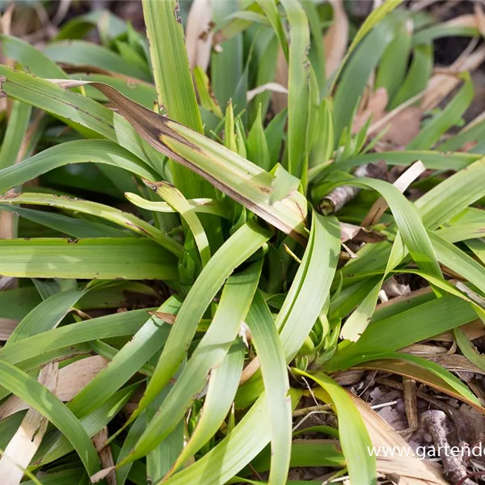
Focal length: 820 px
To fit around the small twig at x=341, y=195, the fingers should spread 1.4 centimeters.
